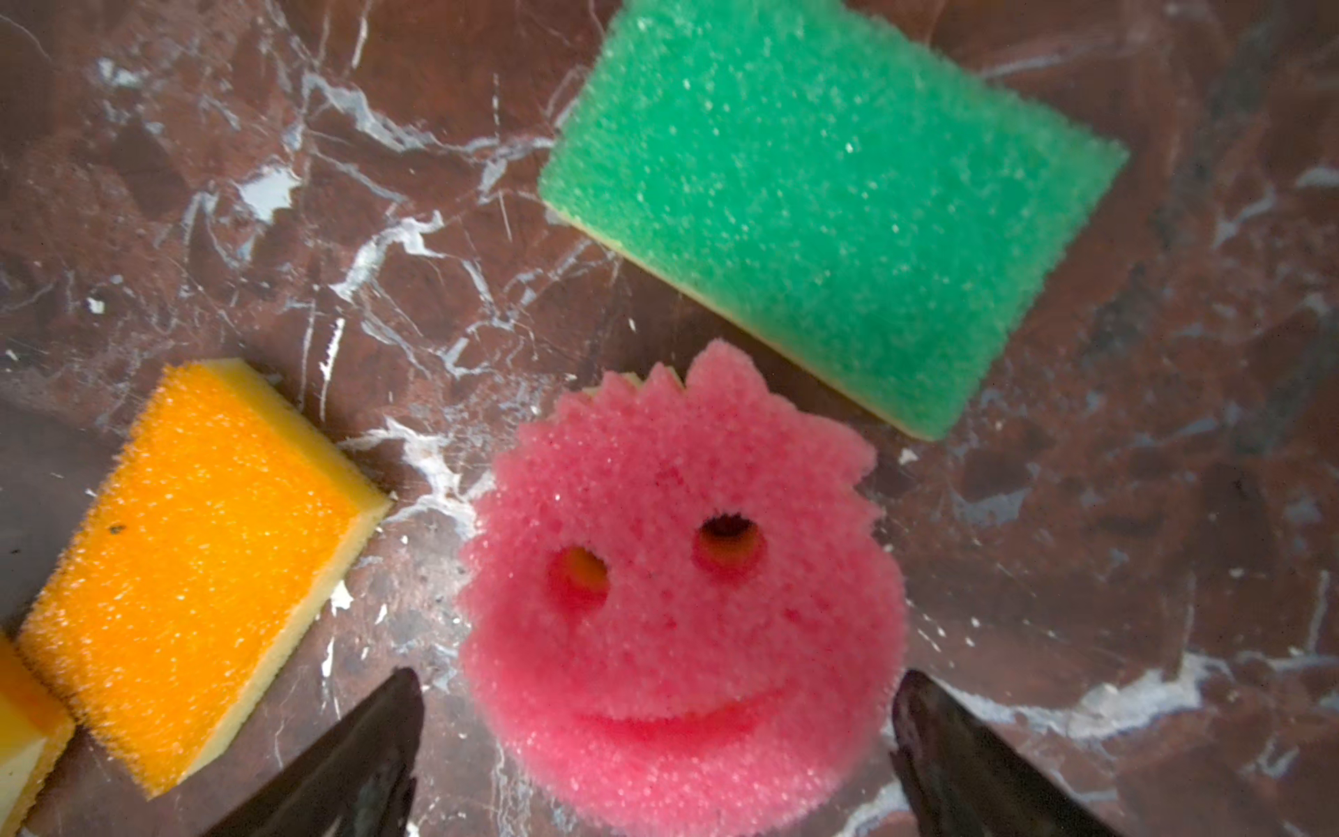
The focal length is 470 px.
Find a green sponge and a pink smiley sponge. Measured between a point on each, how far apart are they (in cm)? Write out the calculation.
Green sponge: pixel (825, 196), depth ≈ 10.9 cm
Pink smiley sponge: pixel (681, 579), depth ≈ 10.2 cm
Offset across the image ≈ 8.7 cm
Depth offset = 10.9 − 10.2 = 0.7 cm
Distance = √(offset across the image² + depth offset²) = √(8.7² + 0.7²) = 8.7 cm
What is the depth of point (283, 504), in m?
0.136
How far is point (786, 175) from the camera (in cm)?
11.0
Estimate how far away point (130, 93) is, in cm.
15.5
